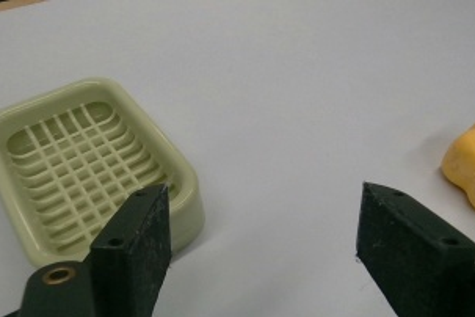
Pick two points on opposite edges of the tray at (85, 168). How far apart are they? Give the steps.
True size ~ 8.6 cm
Edges: (8, 214), (178, 150)
Size in the image = sqrt((178 - 8)**2 + (214 - 150)**2) = 182 px
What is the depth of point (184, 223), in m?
0.17
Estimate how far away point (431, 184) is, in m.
0.21
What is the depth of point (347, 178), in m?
0.21
